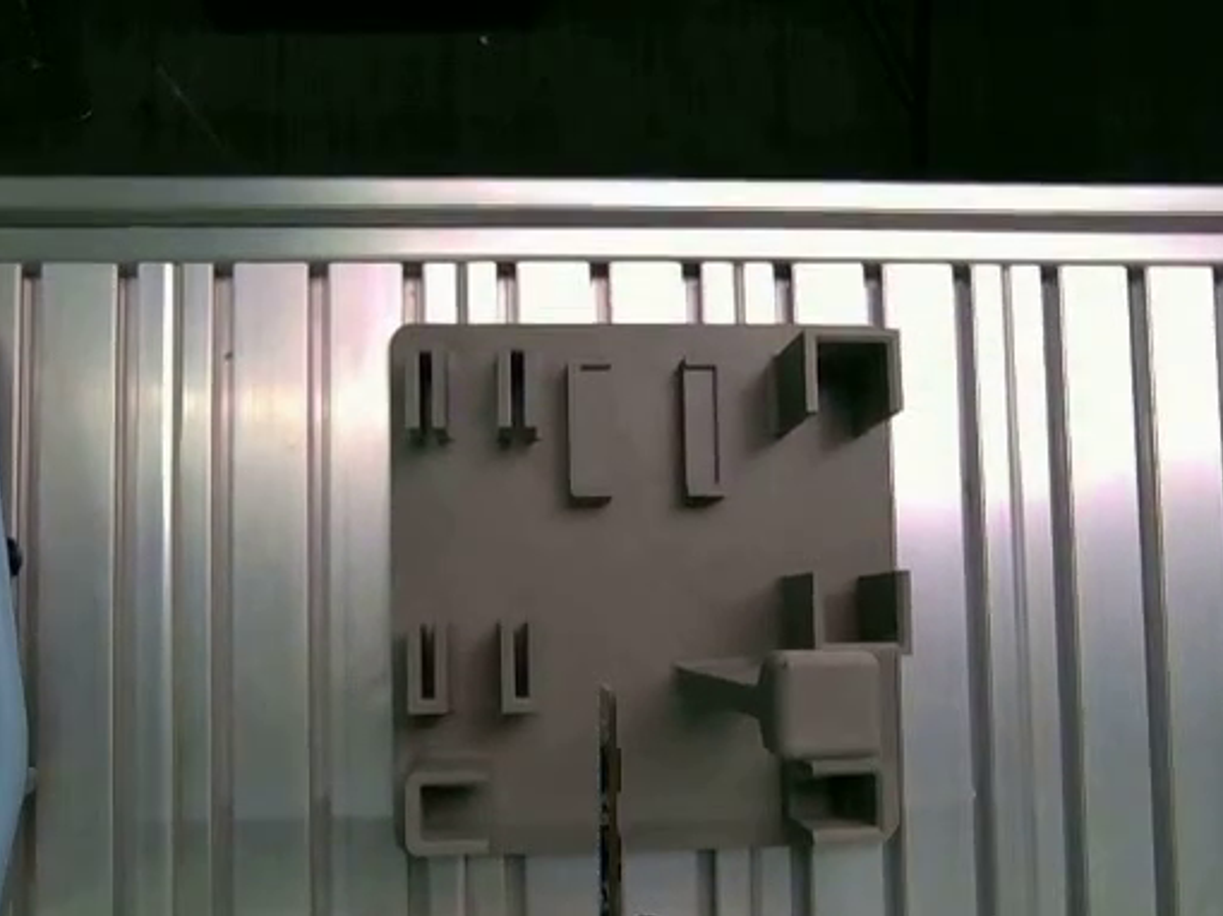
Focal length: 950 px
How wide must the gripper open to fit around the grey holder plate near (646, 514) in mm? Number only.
199
